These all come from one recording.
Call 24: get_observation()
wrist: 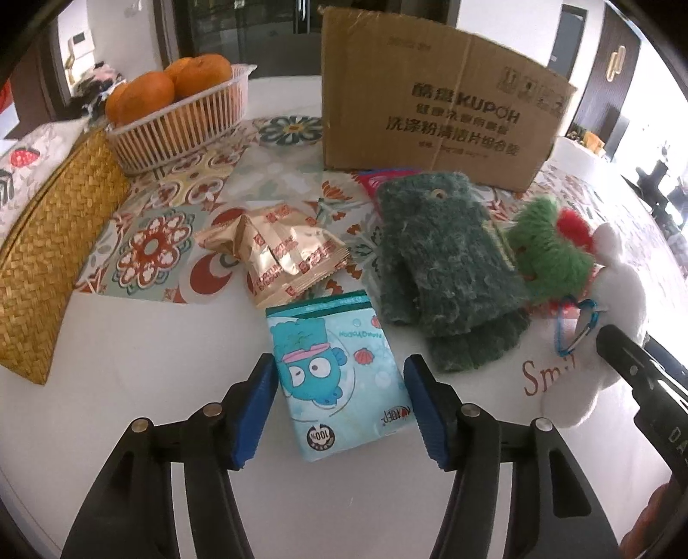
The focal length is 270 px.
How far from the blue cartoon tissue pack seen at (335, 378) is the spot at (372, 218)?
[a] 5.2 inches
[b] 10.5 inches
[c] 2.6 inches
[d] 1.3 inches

a

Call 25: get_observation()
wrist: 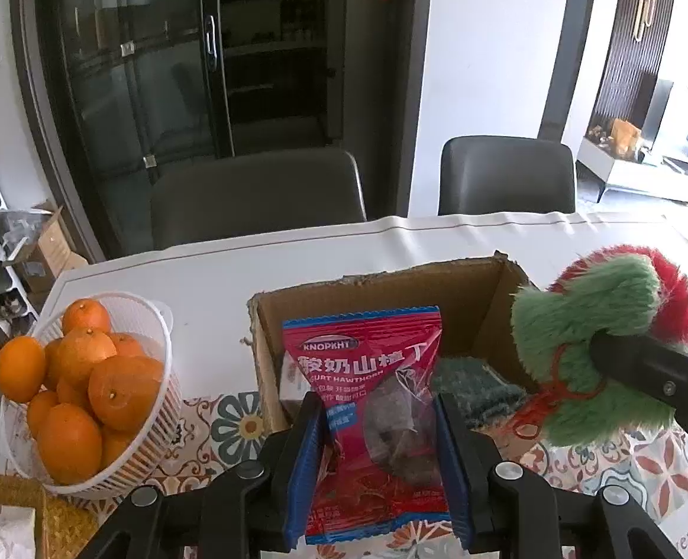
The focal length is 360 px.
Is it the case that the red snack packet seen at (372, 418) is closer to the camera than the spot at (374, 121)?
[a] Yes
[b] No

a

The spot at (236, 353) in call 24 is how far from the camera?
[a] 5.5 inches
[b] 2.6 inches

a

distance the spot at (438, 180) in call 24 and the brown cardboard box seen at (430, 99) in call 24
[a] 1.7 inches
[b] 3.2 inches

b

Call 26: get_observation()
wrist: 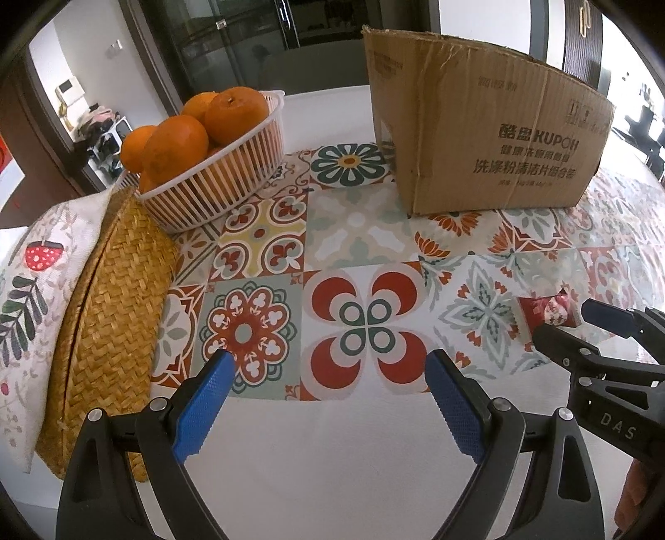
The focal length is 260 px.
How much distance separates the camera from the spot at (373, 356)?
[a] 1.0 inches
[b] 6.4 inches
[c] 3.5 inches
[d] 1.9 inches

b

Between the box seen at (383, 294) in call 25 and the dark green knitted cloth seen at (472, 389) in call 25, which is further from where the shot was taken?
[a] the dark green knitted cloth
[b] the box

b

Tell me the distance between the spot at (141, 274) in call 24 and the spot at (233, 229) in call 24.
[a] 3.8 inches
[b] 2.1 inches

a

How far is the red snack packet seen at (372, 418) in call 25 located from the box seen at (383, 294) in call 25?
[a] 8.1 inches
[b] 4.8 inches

a

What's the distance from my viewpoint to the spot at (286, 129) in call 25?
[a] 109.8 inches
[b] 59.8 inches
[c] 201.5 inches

a

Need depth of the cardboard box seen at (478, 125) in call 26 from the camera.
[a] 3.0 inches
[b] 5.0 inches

b

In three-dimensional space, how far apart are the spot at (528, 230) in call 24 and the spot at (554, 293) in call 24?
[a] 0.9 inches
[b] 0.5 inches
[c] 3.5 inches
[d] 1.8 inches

d

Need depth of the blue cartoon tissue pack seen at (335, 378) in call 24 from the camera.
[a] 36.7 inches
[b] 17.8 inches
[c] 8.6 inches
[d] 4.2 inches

d

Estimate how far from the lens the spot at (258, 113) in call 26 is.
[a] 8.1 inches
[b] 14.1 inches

a

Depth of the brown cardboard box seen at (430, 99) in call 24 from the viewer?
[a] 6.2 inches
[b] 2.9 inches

a

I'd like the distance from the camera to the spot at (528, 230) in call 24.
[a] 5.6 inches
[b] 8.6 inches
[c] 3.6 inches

a

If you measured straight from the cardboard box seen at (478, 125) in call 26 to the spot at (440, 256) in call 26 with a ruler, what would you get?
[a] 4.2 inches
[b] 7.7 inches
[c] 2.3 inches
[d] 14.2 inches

a

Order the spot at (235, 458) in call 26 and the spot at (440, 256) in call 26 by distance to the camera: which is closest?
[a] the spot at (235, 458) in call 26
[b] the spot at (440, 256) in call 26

a

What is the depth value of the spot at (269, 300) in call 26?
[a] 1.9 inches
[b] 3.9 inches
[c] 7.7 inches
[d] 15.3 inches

c

